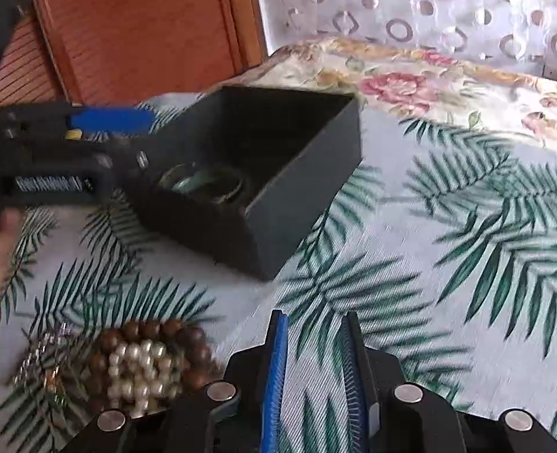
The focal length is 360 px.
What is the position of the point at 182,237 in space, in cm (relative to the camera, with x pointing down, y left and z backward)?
(0.7, 6.3, -23.2)

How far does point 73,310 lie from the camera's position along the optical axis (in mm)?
220

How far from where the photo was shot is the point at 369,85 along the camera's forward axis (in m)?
1.042

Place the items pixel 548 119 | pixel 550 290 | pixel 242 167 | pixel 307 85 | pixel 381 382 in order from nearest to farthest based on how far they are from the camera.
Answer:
pixel 381 382, pixel 550 290, pixel 242 167, pixel 548 119, pixel 307 85

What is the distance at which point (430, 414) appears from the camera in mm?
66

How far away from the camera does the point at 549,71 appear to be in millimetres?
1405

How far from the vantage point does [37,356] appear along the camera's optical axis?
0.196 meters

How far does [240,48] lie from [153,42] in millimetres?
455

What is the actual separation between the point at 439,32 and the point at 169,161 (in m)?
1.969

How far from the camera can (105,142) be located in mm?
149

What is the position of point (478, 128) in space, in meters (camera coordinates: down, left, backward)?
(-0.251, -0.497, -0.785)

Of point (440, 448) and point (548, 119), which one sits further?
point (548, 119)

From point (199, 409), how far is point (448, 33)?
6.964 ft

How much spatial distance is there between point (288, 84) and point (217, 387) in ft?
3.686

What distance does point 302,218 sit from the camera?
21.3cm

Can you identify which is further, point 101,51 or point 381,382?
point 101,51

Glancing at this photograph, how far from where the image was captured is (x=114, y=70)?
91.7cm

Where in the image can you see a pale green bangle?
(193, 185)
